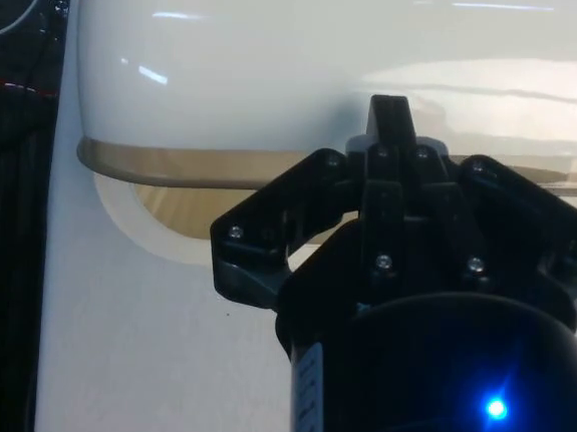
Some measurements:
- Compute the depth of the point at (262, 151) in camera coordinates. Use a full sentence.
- In this image, the depth of the point at (262, 151) is roughly 28.3 cm.
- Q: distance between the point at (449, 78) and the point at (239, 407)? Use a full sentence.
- The point at (449, 78) and the point at (239, 407) are 48.6 cm apart.
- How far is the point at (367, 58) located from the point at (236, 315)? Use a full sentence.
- The 3D distance between the point at (367, 58) and the point at (236, 315) comes to 40.0 cm.
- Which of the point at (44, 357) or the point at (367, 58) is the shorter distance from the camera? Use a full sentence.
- Of the point at (44, 357) and the point at (367, 58), the shallower in depth is the point at (367, 58).
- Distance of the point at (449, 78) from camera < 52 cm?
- Yes
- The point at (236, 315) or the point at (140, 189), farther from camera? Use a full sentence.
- In terms of distance to the camera, between the point at (236, 315) and the point at (140, 189) the larger belongs to the point at (236, 315).
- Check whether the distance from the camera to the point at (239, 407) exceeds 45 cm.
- Yes
